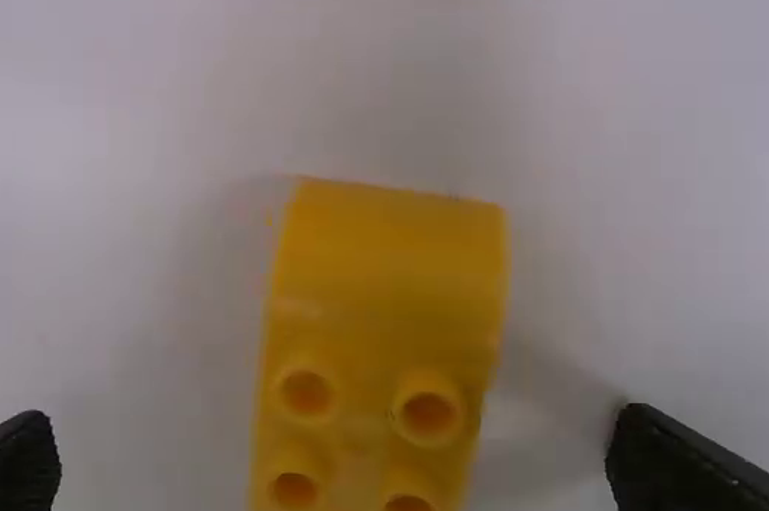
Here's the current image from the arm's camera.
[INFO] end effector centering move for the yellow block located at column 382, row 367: right 0.6 cm; up 2.4 cm
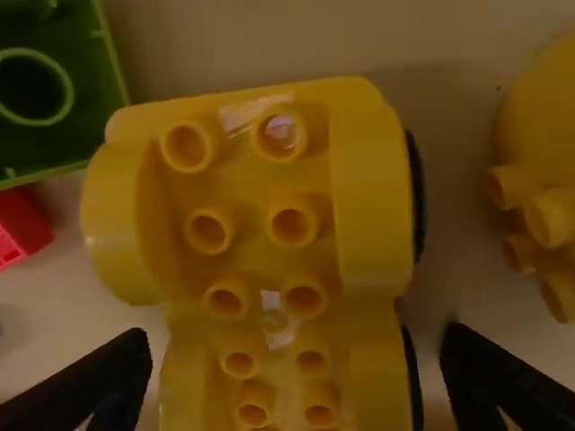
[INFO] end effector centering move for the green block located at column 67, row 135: left 4.9 cm; up 5.6 cm
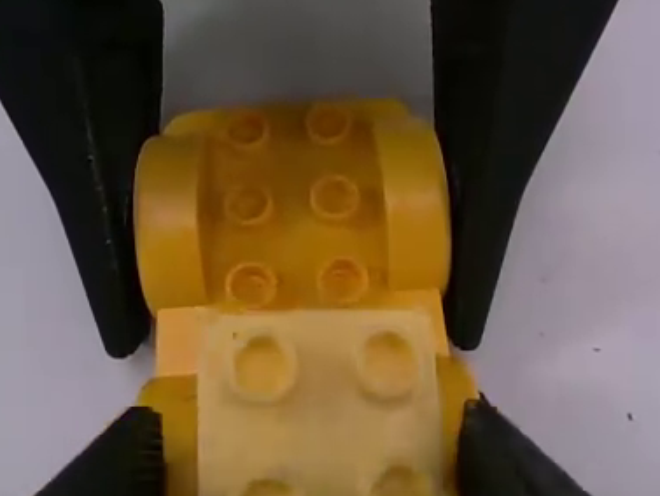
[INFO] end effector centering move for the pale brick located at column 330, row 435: right 0.2 cm; up 0.9 cm
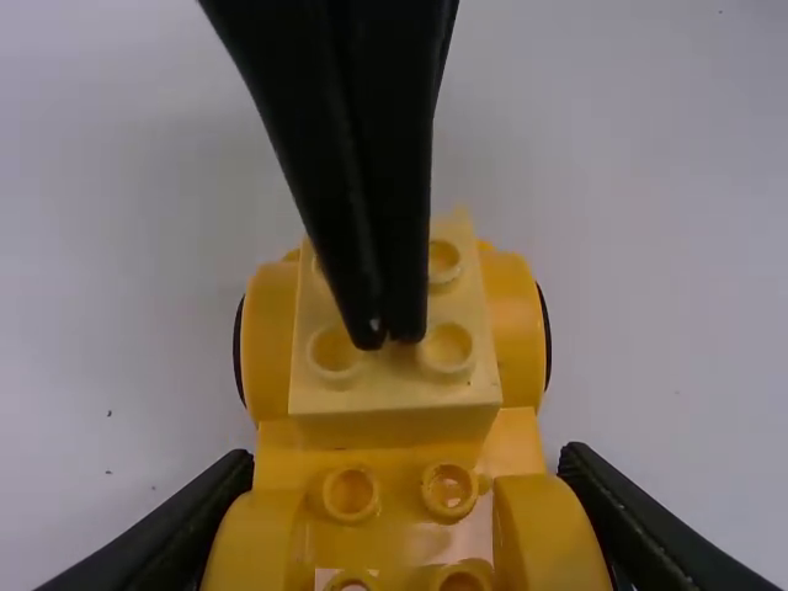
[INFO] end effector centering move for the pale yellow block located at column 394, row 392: left 0.2 cm; up 2.8 cm
